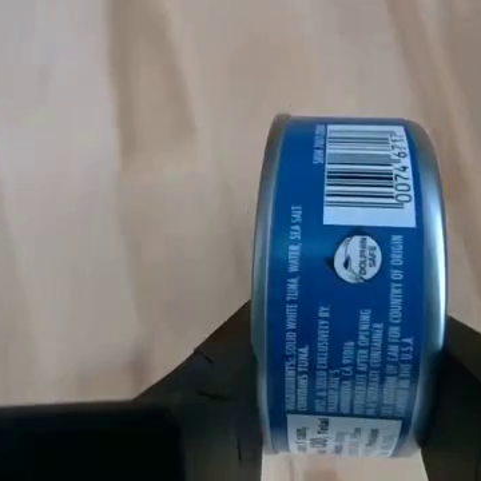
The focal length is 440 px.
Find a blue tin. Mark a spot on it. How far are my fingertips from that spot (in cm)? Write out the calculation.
Where the fingertips would meet: at (340, 315), depth ≈ 10.9 cm
Blue tin: at (352, 287), depth ≈ 7.6 cm
Forward = object depth − fingertip depth = 7.6 − 10.9 = -3.3 cm
Right of the fingertips ≈ -0.1 cm
Down from the fingertips ≈ -1.0 cm
Distance = √(forward² + right² + down²) = √((-3.3)² + (-0.1)² + (-1.0)²) = 3.4 cm
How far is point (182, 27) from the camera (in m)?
0.171
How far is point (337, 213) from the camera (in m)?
0.079
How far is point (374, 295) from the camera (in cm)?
7.6
